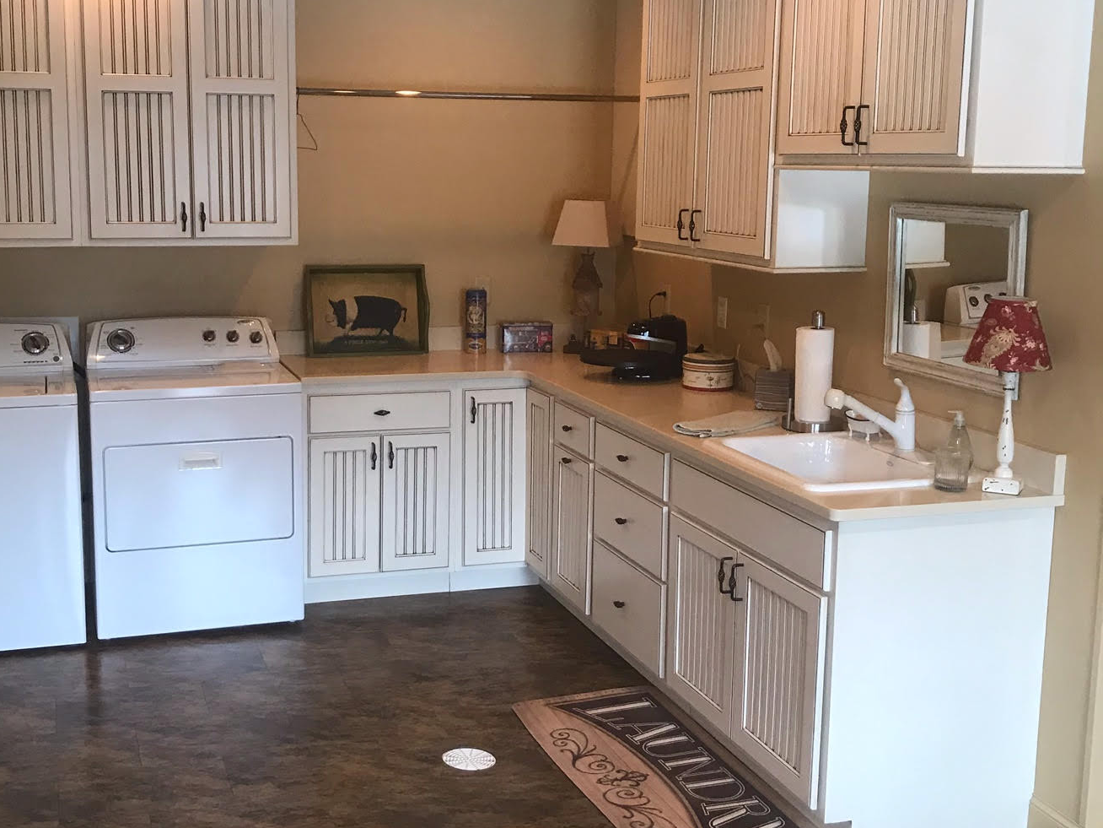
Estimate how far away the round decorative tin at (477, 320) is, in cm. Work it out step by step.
Opposite edges: (475, 288), (475, 352)
Physical size ≈ 24.9 cm
Apparent size = 352 - 288 = 64 px
Focal length ≈ 1330 px
Depth = focal length · physical size / apparent size = 1330 · 24.9 / 64 = 517.5 cm
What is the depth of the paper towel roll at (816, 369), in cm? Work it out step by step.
Opposite edges: (815, 327), (811, 425)
Physical size ≈ 27.0 cm
Apparent size = √((815 - 811)² + (425 - 327)²) = 98 px
Depth = focal length · physical size / apparent size = 1330 · 27.0 / 98 = 366.4 cm
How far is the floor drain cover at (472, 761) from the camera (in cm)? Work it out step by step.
Opposite edges: (441, 759), (495, 759)
Physical size ≈ 14.3 cm
Apparent size = 495 - 441 = 54 px
Depth = focal length · physical size / apparent size = 1330 · 14.3 / 54 = 352.2 cm
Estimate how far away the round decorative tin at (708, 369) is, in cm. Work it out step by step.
Opposite edges: (681, 371), (735, 371)
Physical size ≈ 17.5 cm
Apparent size = 735 - 681 = 54 px
Depth = focal length · physical size / apparent size = 1330 · 17.5 / 54 = 431.0 cm
